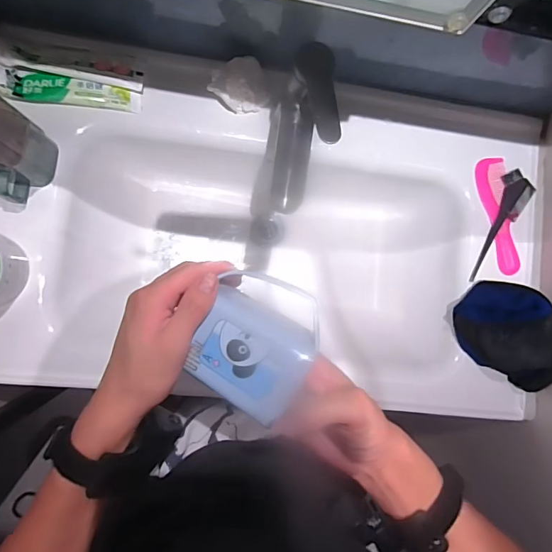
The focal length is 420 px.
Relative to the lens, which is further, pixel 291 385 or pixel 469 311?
pixel 469 311

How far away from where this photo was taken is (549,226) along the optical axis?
0.619m

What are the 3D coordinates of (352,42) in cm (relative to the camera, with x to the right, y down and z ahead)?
(11.7, -35.3, 61.4)

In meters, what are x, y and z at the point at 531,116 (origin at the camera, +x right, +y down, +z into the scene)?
(0.402, -0.253, 0.642)

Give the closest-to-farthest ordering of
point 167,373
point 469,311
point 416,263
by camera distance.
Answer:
point 167,373, point 469,311, point 416,263

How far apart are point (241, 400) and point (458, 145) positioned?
528 mm

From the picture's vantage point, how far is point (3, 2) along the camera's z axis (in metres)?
0.500

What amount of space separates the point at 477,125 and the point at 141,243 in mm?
577

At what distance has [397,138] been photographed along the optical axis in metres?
0.665

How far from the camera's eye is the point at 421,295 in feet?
2.281

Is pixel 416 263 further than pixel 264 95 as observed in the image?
Yes

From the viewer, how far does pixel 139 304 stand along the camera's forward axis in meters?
0.322

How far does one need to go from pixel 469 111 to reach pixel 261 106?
0.346 meters

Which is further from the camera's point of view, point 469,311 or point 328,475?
point 469,311

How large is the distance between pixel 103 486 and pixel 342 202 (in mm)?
542

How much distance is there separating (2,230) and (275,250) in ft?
1.314

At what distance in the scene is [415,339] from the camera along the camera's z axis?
2.297ft

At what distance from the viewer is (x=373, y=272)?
2.383ft

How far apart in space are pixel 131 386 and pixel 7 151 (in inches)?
12.65

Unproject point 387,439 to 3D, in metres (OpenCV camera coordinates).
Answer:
(0.081, 0.118, 0.311)

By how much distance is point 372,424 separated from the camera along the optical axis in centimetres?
29.3

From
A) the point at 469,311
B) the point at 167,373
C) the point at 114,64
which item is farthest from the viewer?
the point at 469,311

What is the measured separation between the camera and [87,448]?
311 millimetres
